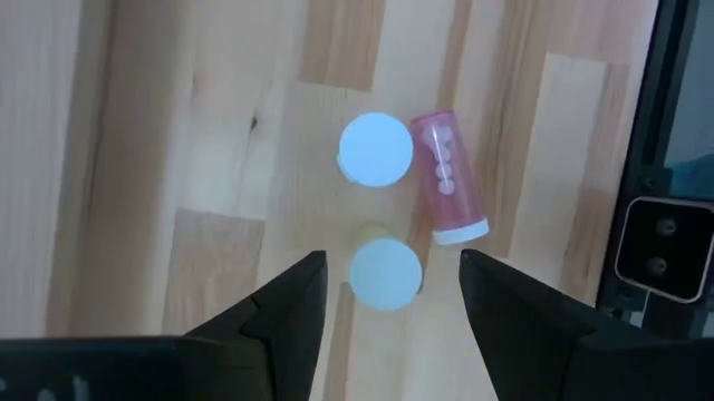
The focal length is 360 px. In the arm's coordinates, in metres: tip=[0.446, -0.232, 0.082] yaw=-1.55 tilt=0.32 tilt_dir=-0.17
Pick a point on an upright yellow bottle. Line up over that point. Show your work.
Upright yellow bottle: at (385, 273)
Going straight down, the gripper lands at: (386, 256)
Offset right in the picture ≈ 0.000 m
Offset up in the picture ≈ -0.006 m
Picture right, in the arm's axes = (cos(yaw), sin(yaw)) = (cos(-1.55), sin(-1.55)) = (0.021, -1.000)
Picture up, in the arm's axes = (-sin(yaw), cos(yaw)) = (1.000, 0.021)
Move = offset right × picture right + offset up × picture up = 0.000 × (0.021, -1.000) + (-0.006) × (1.000, 0.021) = (-0.006, 0.000) m
Goal = tip + move = (0.446, -0.232) + (-0.006, 0.000) = (0.440, -0.232) m
Distance to move = √((-0.006)² + 0.000²) = 0.006 m
Lined up before moving (within 0.02 m)? 0.006 < 0.02, so yes
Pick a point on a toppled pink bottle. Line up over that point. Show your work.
Toppled pink bottle: at (449, 184)
Going straight down, the gripper lands at: (386, 256)
Offset right in the picture ≈ 0.038 m
Offset up in the picture ≈ 0.026 m
Picture right, in the arm's axes = (cos(yaw), sin(yaw)) = (cos(-1.55), sin(-1.55)) = (0.021, -1.000)
Picture up, in the arm's axes = (-sin(yaw), cos(yaw)) = (1.000, 0.021)
Move = offset right × picture right + offset up × picture up = 0.038 × (0.021, -1.000) + 0.026 × (1.000, 0.021) = (0.027, -0.037) m
Goal = tip + move = (0.446, -0.232) + (0.027, -0.037) = (0.473, -0.269) m
Distance to move = √(0.027² + (-0.037)²) = 0.046 m
Lined up before moving (within 0.02 m)? 0.046 ≥ 0.02, so no
